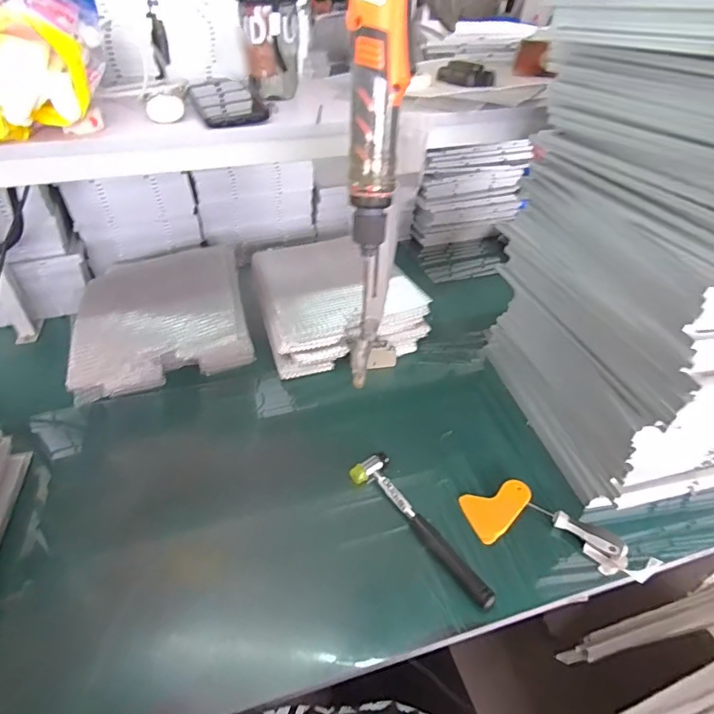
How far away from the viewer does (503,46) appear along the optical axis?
0.96 meters

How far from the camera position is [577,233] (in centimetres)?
56.6

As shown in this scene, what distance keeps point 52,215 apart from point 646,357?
1010 millimetres

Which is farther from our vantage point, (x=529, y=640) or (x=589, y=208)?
(x=529, y=640)

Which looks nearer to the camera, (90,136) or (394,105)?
(394,105)

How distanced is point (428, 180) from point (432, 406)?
575 millimetres

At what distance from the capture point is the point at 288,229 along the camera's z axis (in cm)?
113.1

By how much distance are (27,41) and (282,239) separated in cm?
75.9

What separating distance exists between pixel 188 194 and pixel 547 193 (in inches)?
29.26

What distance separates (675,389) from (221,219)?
93.8 centimetres

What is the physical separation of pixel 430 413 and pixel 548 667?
664 millimetres

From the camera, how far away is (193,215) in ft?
3.27

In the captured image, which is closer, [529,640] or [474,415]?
[474,415]

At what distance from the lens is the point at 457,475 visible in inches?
42.14

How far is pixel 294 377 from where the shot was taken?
0.85 m

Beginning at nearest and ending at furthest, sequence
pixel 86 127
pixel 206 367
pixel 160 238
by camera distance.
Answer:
1. pixel 86 127
2. pixel 206 367
3. pixel 160 238

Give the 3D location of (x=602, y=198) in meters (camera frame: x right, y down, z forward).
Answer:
(0.287, -0.188, 0.529)

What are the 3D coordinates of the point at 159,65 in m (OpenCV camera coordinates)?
(-0.376, -0.553, 0.793)

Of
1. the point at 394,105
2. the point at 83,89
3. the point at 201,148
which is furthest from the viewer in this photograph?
the point at 201,148

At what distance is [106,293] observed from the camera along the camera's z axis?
0.80 meters

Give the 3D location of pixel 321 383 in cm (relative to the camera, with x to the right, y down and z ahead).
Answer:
(-7.1, 4.9, 88.0)

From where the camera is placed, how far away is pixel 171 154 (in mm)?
568

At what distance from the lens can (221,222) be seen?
104.5cm
